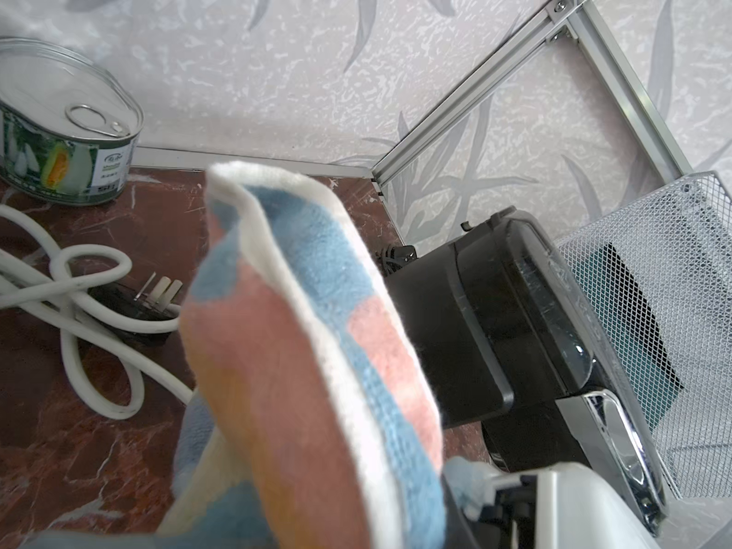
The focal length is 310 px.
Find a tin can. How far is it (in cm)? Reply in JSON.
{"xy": [56, 125], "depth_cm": 18.6}
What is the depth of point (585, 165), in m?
0.48
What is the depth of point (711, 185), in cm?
35.3
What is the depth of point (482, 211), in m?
0.57
